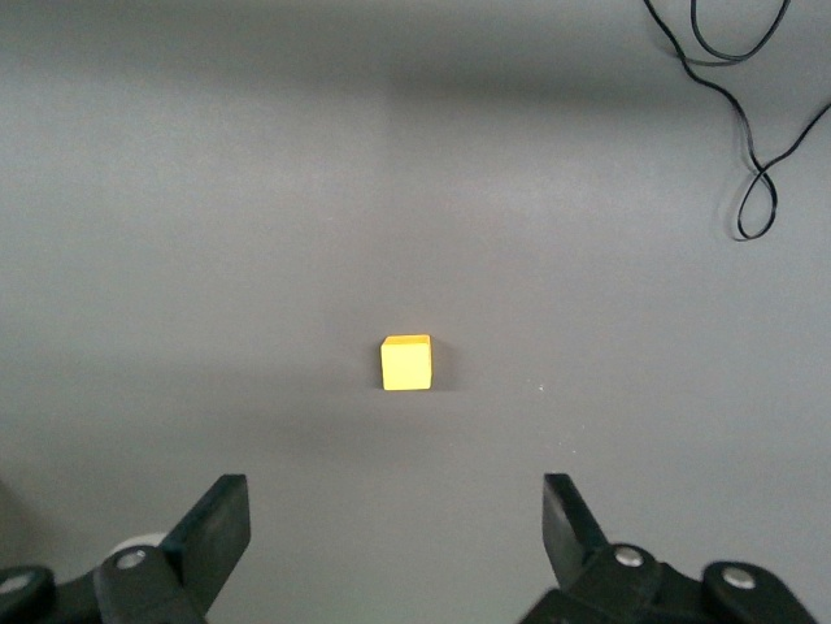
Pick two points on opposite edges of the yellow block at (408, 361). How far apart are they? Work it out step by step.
Actual size: about 5.2 cm
Edge pixels: (382, 363), (430, 361)
Size in pixels = sqrt((430 - 382)^2 + (363 - 361)^2) = 48 px
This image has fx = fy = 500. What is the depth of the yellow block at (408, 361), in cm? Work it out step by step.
Depth = focal length * actual size / size in pixels = 500 * 5.2 / 48 = 54.2 cm
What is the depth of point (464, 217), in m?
0.561
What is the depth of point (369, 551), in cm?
63.1
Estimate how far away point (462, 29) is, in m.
0.532
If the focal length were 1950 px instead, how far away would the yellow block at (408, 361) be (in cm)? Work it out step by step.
Depth = focal length * actual size / size in pixels = 1950 * 5.2 / 48 = 211.2 cm
